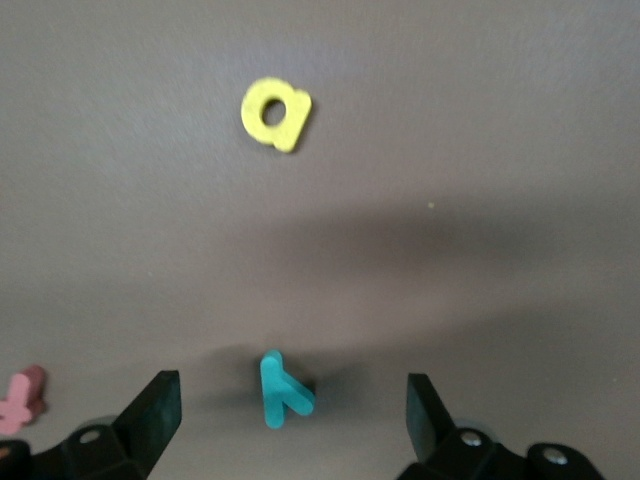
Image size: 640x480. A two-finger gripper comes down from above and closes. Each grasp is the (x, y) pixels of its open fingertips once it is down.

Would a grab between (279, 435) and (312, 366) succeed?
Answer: Yes

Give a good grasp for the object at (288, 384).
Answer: [[220, 391], [361, 391]]

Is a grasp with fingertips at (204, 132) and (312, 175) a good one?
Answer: No

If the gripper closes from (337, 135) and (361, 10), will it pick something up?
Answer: No

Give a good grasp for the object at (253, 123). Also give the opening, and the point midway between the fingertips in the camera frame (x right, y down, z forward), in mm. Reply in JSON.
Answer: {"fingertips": [[221, 90], [328, 140]], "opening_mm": 48, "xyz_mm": [-19, -52, 158]}

